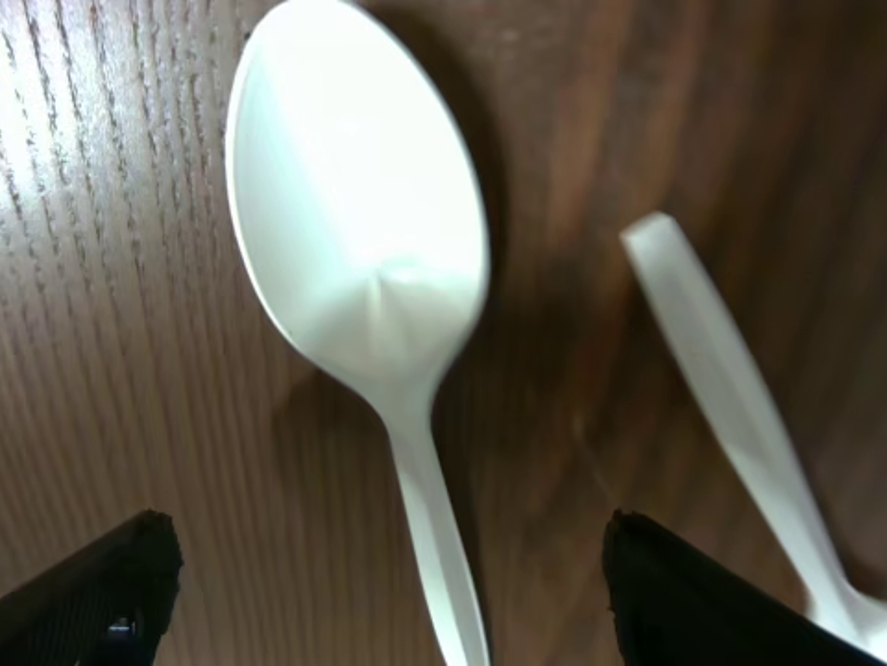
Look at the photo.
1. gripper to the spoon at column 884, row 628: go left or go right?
right
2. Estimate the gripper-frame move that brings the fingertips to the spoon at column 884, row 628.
119 millimetres to the right / 52 millimetres down / 25 millimetres forward
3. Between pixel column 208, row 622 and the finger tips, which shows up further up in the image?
The finger tips
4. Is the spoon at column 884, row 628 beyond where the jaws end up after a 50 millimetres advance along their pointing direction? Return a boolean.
False
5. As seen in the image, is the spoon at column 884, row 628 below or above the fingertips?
Below
